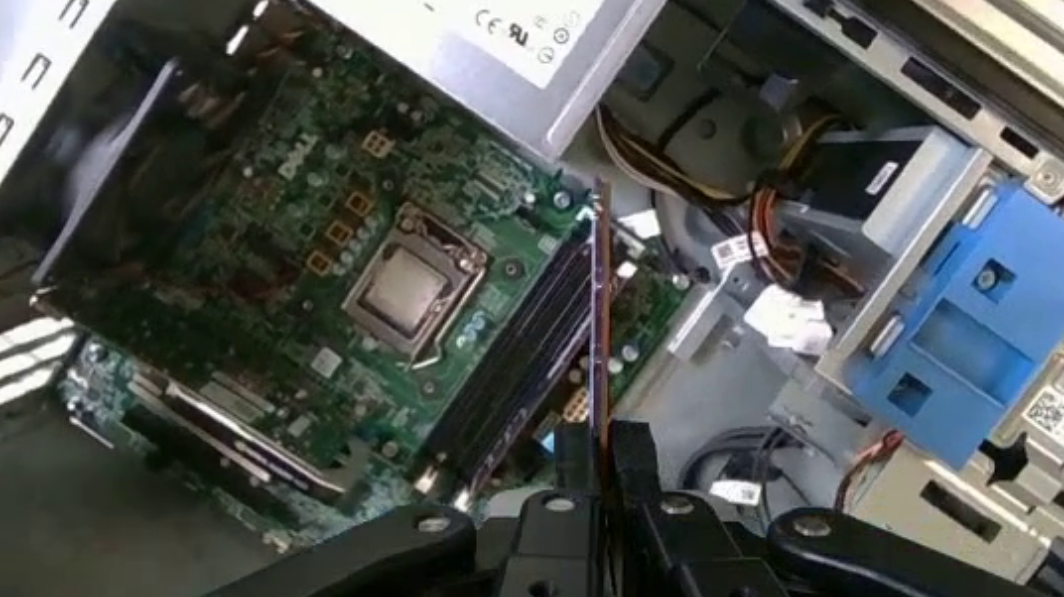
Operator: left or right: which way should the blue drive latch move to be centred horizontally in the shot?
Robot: Left.
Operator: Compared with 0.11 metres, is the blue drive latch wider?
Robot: No.
